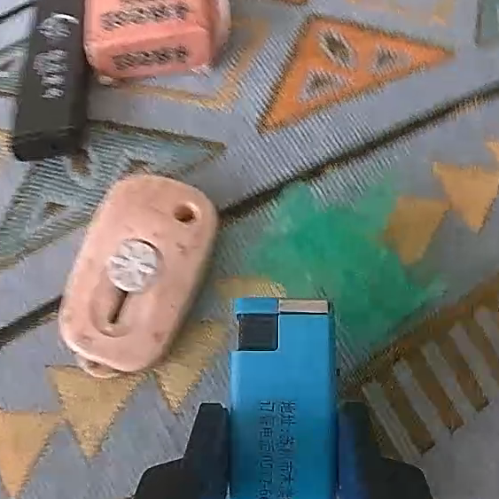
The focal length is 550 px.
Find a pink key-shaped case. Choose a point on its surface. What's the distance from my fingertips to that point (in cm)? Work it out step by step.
Where the fingertips would meet: pixel (277, 422), depth ≈ 13.1 cm
Pink key-shaped case: pixel (144, 253), depth ≈ 14.1 cm
Forward = object depth - fingertip depth = 14.1 - 13.1 = 1.0 cm
Right of the fingertips ≈ -3.5 cm
Down from the fingertips ≈ -4.2 cm
Distance = sqrt(forward^2 + right^2 + down^2) = sqrt(1.0^2 + (-3.5)^2 + (-4.2)^2) = 5.6 cm
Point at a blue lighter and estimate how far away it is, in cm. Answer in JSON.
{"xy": [282, 362], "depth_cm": 11.7}
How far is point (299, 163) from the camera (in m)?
0.166
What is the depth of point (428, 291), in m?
0.155
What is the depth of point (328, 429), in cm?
11.2
